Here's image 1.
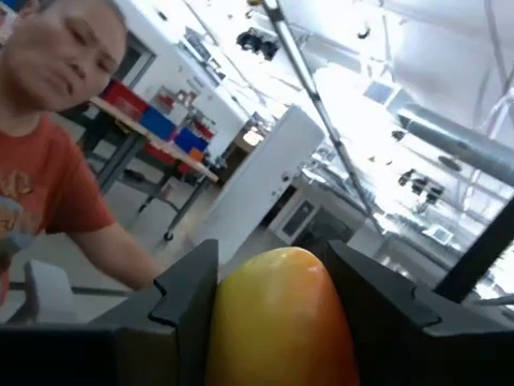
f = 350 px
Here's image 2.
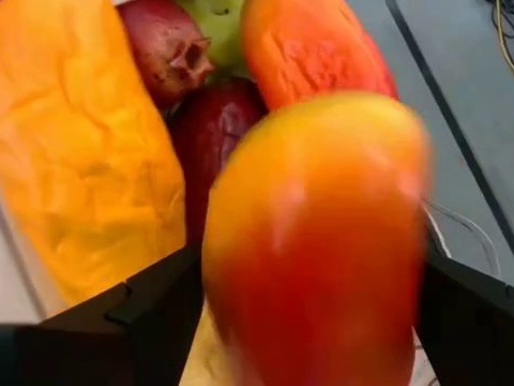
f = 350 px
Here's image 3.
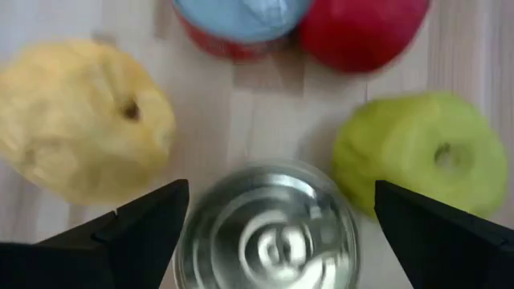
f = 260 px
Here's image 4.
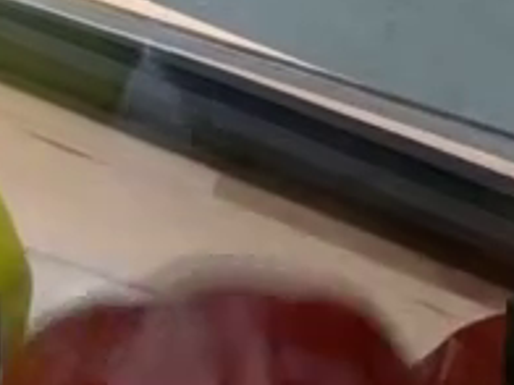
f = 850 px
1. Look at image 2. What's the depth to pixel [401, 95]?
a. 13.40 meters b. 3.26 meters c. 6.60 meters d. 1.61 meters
d. 1.61 meters
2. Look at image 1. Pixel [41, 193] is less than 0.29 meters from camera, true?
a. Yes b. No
b. No
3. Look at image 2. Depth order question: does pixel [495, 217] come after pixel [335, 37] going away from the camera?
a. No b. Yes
b. Yes
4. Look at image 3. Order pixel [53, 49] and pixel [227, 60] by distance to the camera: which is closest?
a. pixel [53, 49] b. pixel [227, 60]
a. pixel [53, 49]
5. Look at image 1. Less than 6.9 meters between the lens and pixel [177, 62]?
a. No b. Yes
b. Yes
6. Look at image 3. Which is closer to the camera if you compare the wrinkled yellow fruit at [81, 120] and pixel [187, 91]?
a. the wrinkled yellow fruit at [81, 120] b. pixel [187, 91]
a. the wrinkled yellow fruit at [81, 120]
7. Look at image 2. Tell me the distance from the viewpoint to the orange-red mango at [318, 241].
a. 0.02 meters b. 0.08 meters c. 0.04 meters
b. 0.08 meters
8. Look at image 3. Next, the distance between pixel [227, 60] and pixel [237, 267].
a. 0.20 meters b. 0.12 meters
b. 0.12 meters
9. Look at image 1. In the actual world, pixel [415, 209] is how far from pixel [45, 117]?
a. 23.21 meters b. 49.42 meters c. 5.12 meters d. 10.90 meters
c. 5.12 meters
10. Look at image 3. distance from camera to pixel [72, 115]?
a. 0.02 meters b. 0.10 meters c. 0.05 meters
b. 0.10 meters
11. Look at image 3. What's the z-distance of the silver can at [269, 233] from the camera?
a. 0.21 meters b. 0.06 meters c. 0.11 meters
c. 0.11 meters
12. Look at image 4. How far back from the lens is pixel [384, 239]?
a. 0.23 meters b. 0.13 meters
a. 0.23 meters
